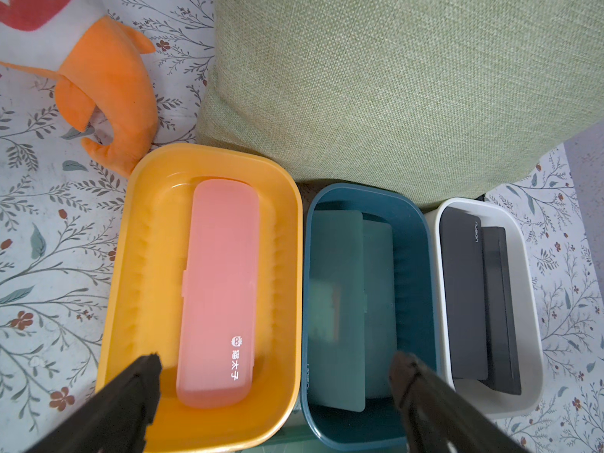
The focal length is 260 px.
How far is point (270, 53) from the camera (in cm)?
18.5
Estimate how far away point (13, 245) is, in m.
0.239
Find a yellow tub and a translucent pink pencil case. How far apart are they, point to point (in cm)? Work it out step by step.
Yellow tub: at (144, 309), depth ≈ 25.2 cm
Translucent pink pencil case: at (220, 274), depth ≈ 27.0 cm
Difference in the image plane ≈ 7.6 cm
Depth difference = 27.0 − 25.2 = 1.8 cm
Distance = √(difference in the image plane² + depth difference²) = √(7.6² + 1.8²) = 7.8 cm
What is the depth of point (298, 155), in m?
0.253
